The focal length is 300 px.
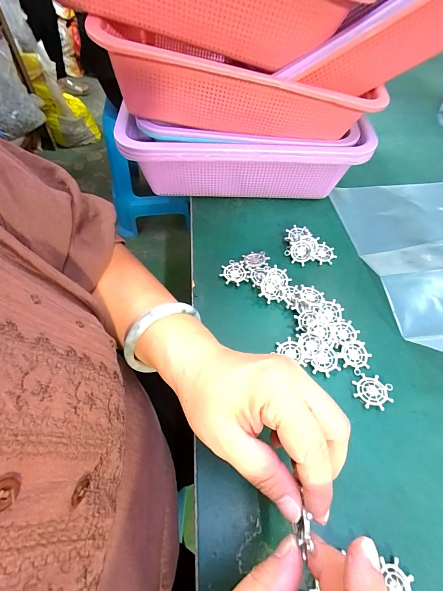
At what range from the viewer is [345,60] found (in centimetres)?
29.2

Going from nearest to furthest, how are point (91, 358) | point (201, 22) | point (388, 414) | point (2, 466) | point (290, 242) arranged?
1. point (2, 466)
2. point (91, 358)
3. point (201, 22)
4. point (388, 414)
5. point (290, 242)

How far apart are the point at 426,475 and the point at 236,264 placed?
255 mm

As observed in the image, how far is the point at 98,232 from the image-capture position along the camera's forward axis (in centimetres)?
26.2

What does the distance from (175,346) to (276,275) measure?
165mm

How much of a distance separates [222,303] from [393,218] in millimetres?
278

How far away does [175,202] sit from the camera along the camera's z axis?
123.7 cm

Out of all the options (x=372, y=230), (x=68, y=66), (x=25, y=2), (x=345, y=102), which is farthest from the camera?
(x=68, y=66)

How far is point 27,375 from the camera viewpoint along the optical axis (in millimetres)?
144

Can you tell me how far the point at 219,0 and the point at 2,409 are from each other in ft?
0.85

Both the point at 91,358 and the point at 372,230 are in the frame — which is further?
the point at 372,230

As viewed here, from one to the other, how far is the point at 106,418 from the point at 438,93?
0.86m

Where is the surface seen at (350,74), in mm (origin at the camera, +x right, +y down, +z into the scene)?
(133, -227, 309)

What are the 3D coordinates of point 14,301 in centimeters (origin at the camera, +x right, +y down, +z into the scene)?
(-10.8, 0.3, 15.6)

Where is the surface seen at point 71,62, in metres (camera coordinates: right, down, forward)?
(-1.015, -1.579, 2.030)

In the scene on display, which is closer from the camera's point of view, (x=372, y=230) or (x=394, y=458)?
(x=394, y=458)

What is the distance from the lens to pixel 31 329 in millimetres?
157

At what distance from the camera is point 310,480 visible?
152 millimetres

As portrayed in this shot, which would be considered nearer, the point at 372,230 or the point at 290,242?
the point at 290,242

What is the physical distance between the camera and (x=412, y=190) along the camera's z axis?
45.0cm

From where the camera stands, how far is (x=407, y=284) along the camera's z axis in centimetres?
34.2

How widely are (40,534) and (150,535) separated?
128mm

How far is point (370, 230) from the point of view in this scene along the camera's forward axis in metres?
0.40
